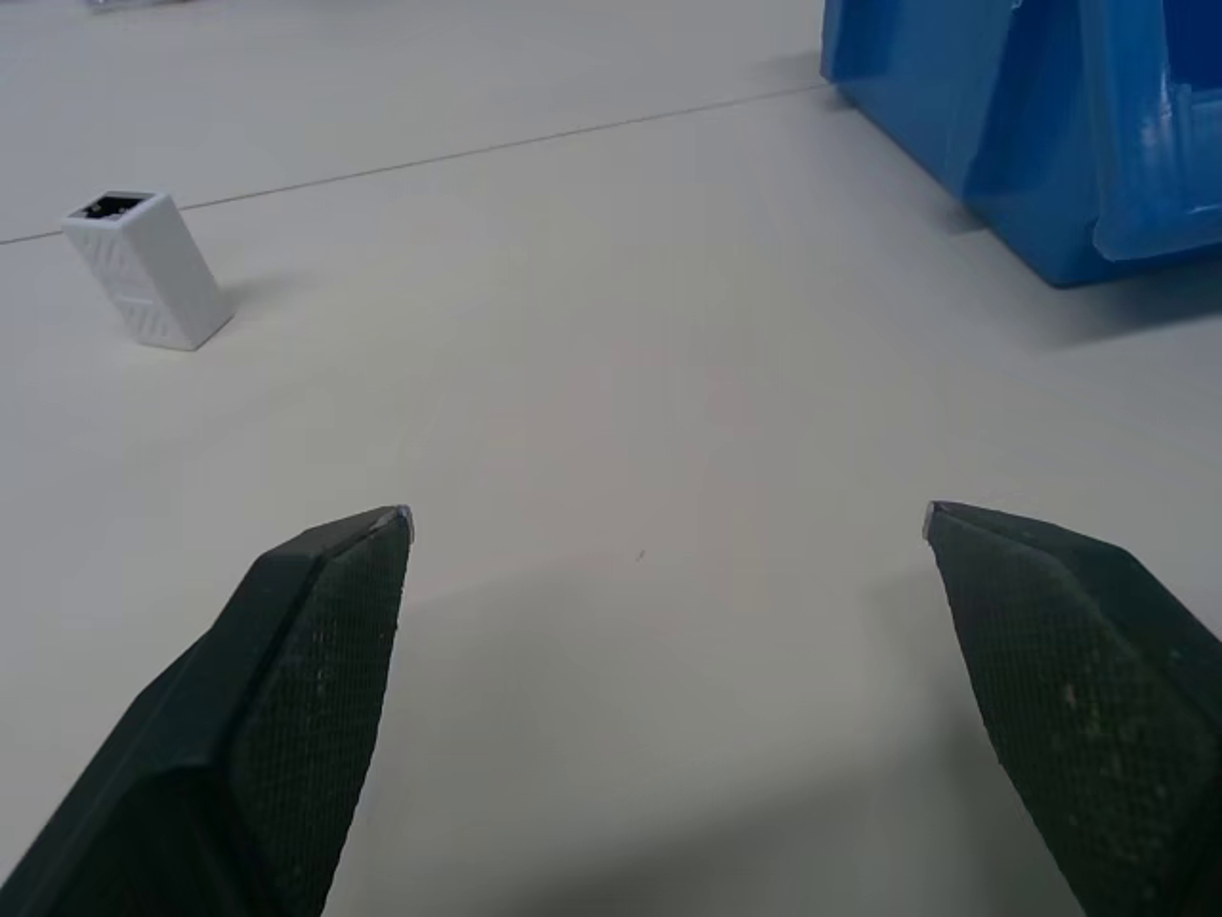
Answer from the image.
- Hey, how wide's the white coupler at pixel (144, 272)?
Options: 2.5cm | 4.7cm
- 2.5cm
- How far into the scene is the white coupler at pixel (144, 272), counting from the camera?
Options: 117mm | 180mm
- 180mm
